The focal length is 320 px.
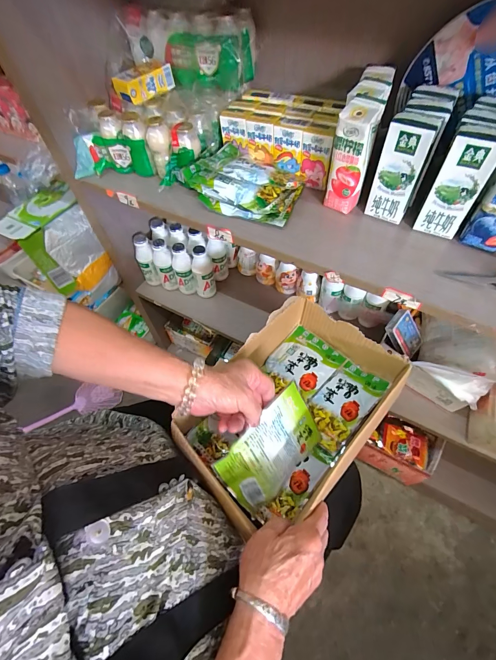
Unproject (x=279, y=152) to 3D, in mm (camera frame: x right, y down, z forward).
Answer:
(50, -280, 500)

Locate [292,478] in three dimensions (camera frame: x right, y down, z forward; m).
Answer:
(0.060, 0.199, 0.421)

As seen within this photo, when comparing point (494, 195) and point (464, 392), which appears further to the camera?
point (464, 392)

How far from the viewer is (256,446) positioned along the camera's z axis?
0.38 m

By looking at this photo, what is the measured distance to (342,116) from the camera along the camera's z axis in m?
0.39

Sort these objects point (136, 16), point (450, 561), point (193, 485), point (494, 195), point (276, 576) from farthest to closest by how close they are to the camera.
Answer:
point (450, 561)
point (136, 16)
point (494, 195)
point (193, 485)
point (276, 576)

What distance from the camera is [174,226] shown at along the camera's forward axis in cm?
75.4

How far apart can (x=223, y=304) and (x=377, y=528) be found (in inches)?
29.41

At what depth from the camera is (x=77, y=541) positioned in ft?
0.72

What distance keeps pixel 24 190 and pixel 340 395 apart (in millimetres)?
984

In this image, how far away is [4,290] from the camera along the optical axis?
293mm

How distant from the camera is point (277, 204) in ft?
1.55

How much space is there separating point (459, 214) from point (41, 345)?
51.5cm

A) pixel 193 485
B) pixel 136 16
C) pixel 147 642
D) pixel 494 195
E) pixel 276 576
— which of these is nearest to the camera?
pixel 147 642

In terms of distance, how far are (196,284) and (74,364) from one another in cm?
50.5

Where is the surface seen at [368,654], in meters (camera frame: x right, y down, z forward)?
(0.285, 0.770, 0.742)

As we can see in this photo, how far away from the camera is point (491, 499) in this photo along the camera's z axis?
0.82m

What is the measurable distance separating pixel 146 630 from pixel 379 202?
53.4 cm

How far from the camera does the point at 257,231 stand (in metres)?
0.48

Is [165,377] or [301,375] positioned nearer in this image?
[165,377]

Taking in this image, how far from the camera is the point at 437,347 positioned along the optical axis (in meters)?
0.61

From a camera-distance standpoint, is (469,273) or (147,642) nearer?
(147,642)

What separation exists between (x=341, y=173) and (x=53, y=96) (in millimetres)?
464
